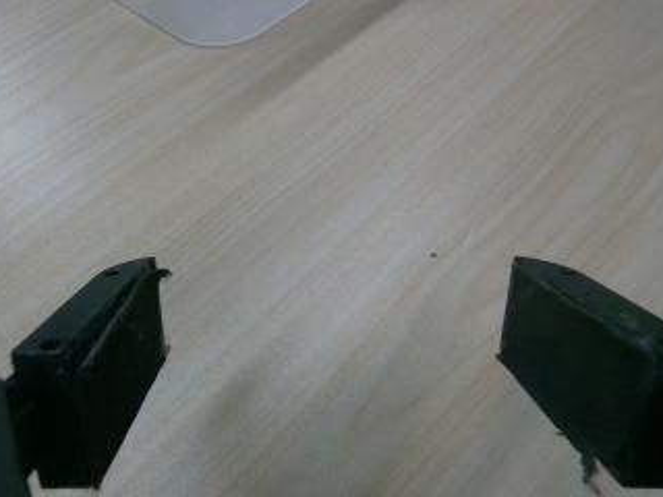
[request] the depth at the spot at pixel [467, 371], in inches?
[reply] roughly 5.0 inches
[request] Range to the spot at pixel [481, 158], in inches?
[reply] roughly 6.4 inches
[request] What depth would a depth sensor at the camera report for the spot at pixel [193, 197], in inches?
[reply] roughly 6.2 inches
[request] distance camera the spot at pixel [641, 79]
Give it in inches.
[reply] roughly 7.2 inches
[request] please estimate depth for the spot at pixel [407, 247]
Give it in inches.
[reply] roughly 5.7 inches
